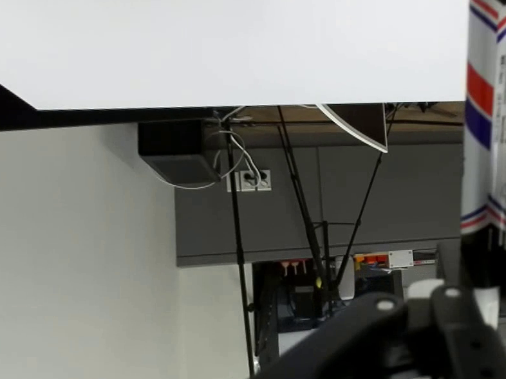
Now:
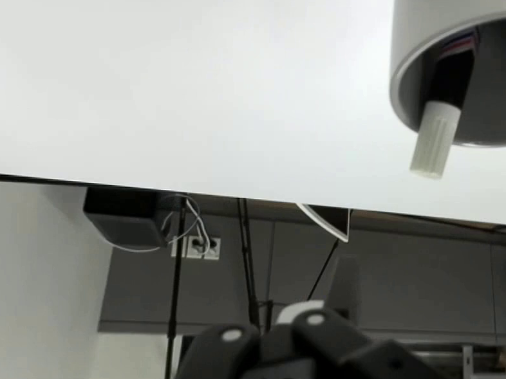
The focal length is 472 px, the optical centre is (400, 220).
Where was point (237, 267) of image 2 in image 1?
[289, 194]
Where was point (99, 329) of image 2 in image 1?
[178, 264]
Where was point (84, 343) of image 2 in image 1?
[167, 279]
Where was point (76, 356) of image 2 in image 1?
[163, 288]
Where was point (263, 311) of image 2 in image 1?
[320, 231]
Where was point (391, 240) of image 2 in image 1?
[433, 151]
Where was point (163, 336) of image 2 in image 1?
[235, 265]
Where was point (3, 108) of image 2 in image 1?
[35, 37]
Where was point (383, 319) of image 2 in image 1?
[435, 228]
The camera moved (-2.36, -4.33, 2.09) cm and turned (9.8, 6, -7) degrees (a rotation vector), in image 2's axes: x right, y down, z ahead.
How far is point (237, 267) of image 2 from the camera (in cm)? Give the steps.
Same point in image 1: (289, 194)
Lens distortion: small
Corrected for the turn = (289, 194) rotated by (-9.8, -6, 7) degrees = (234, 258)
Disparity in y = 258 - 267 = -9 px, too small to triangulate
Depth ~ 262.7 cm
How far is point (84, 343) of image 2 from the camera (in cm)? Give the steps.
Same point in image 1: (167, 279)
Lens distortion: small
Corrected for the turn = (167, 279) rotated by (-9.8, -6, 7) degrees = (81, 334)
Disparity in y = 334 - 343 = -9 px, too small to triangulate
Depth ~ 214.5 cm
